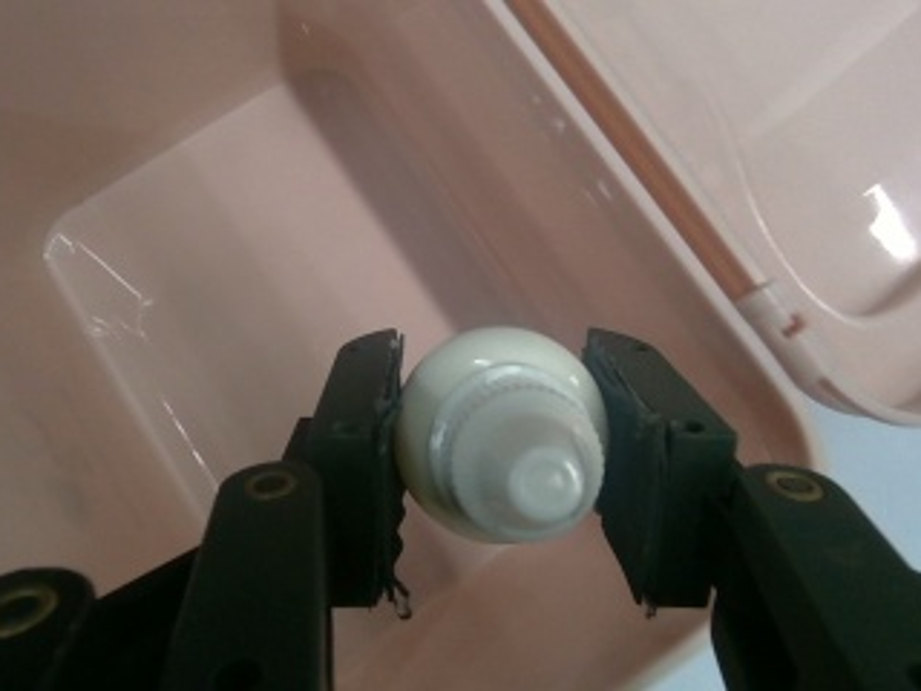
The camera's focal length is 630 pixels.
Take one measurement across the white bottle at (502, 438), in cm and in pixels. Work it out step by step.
Actual span ≈ 3.0 cm
Edges: (502, 326), (502, 542)
Span in the image = 542 - 326 = 216 px
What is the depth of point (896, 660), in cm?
4.7
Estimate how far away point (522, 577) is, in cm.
20.9
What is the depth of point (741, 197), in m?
0.151
